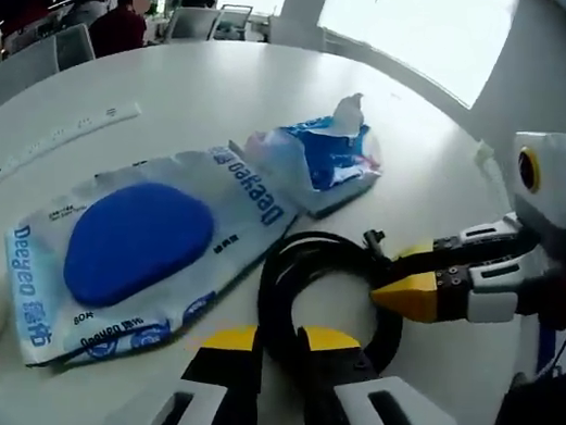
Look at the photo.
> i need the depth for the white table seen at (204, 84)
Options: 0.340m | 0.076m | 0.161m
0.340m
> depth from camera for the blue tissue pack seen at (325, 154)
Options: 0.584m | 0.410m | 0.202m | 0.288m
0.202m
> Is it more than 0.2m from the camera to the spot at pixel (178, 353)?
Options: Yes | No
No
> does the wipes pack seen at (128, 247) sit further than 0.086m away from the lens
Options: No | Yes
Yes
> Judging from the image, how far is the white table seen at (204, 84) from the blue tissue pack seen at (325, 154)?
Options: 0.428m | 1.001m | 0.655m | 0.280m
0.280m
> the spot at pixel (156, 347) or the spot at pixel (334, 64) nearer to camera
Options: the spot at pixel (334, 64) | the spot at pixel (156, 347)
the spot at pixel (156, 347)
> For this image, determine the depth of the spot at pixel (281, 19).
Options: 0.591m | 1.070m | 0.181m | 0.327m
1.070m
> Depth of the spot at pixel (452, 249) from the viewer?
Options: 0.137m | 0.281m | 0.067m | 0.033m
0.137m
